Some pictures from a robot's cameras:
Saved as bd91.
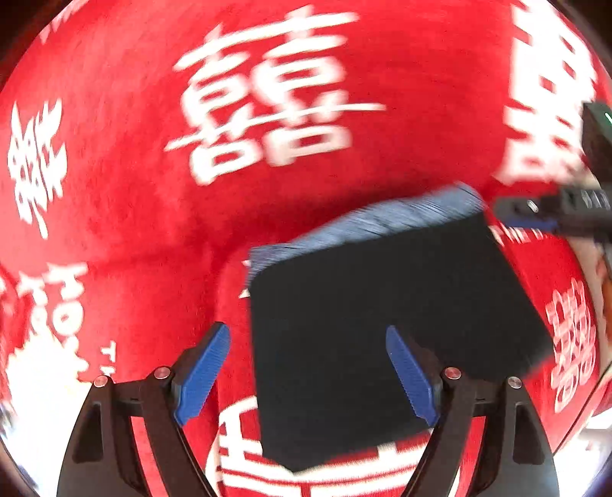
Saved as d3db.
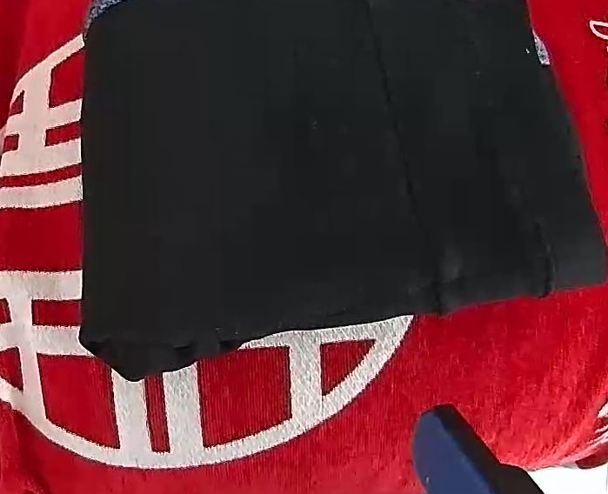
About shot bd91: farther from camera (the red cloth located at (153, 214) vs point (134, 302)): point (134, 302)
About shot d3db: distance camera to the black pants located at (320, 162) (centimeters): 24
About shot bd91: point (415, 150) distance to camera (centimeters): 19
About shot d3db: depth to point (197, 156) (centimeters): 23
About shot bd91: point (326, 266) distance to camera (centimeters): 21
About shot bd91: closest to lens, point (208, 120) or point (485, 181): point (208, 120)
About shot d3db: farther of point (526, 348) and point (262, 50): point (526, 348)
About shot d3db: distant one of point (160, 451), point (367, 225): point (160, 451)
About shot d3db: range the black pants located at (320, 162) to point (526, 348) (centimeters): 18
